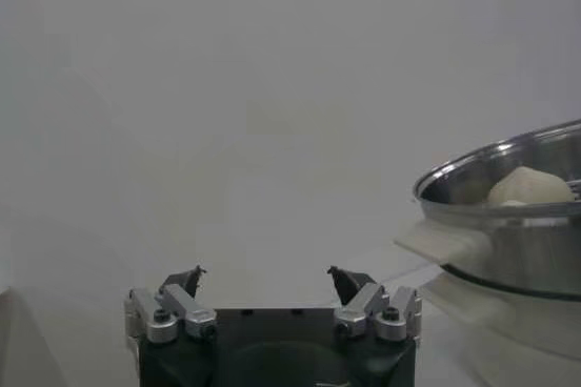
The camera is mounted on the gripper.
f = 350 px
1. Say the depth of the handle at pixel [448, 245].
29.2cm
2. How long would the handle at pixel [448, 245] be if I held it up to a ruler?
7.8cm
